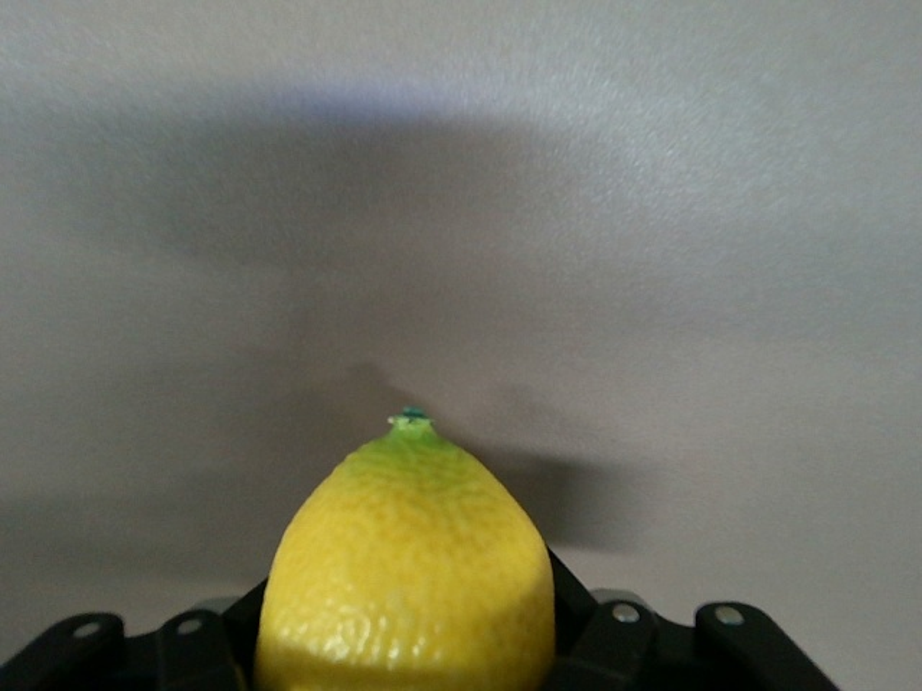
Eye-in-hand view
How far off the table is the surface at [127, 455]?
0.0 cm
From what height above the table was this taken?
13.9 cm
